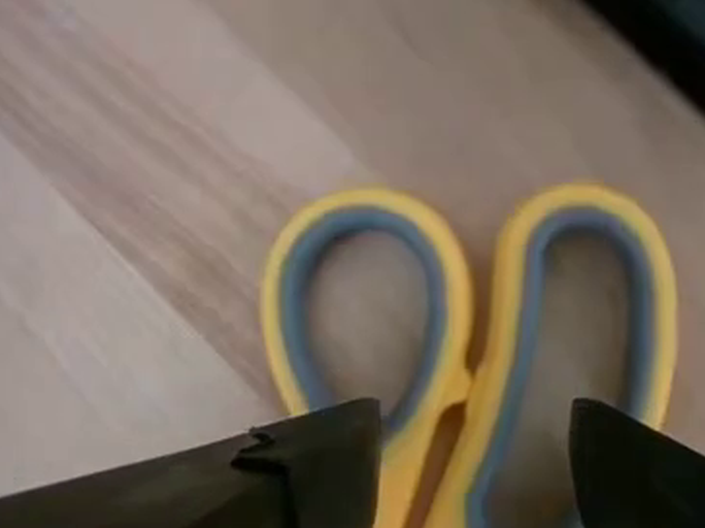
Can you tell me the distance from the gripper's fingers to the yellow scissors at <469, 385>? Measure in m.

0.008 metres

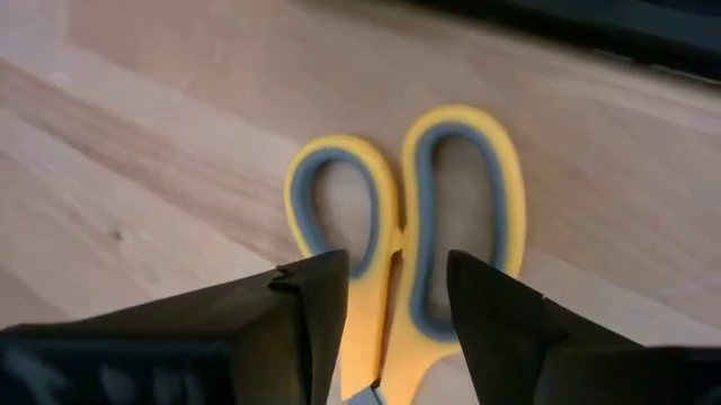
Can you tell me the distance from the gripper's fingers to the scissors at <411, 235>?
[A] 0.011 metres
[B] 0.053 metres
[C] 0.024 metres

A

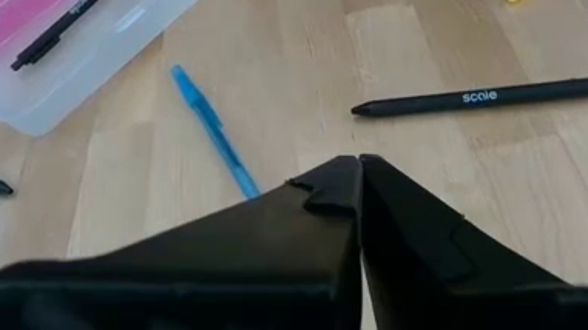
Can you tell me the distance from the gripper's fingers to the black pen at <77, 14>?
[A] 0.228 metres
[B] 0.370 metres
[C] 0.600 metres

B

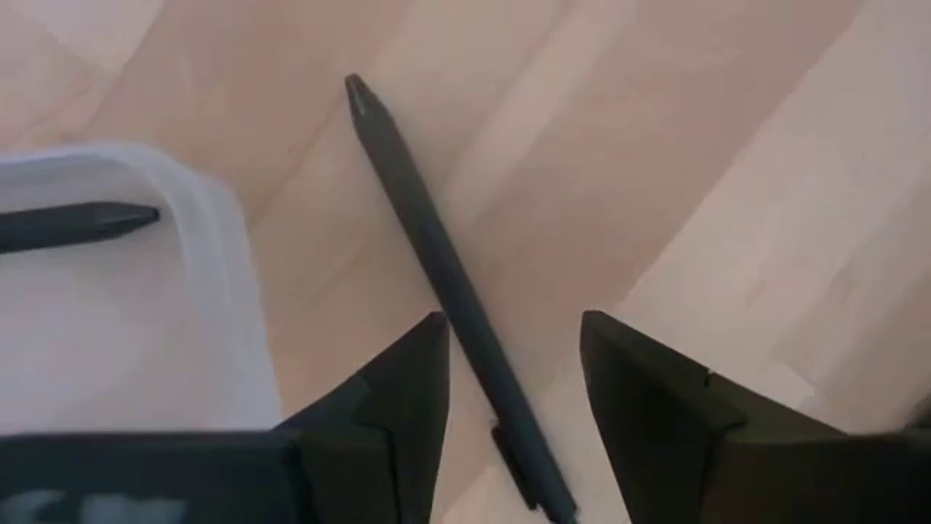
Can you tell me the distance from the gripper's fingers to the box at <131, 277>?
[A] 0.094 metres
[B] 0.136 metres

A

